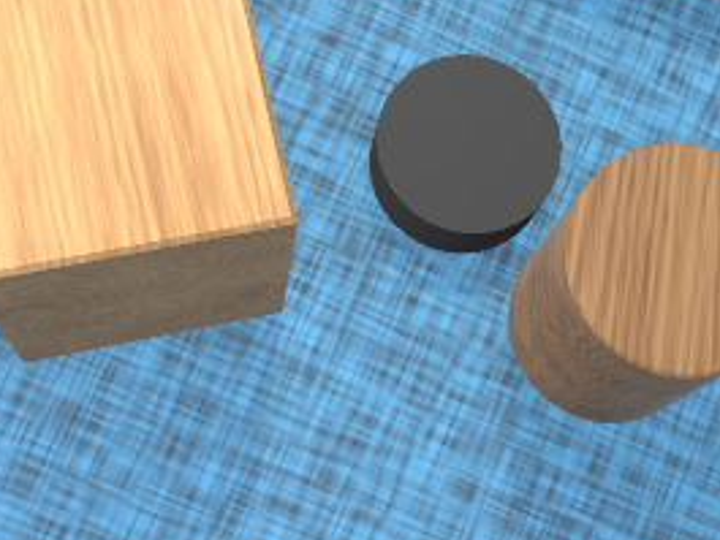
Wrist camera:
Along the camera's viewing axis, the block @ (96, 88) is 24.5 cm out.
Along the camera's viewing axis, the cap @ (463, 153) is 30.4 cm out.
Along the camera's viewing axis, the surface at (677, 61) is 33.2 cm out.
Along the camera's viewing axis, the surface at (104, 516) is 29.5 cm out.
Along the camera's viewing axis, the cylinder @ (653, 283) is 25.9 cm out.
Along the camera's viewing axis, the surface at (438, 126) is 30.5 cm out.
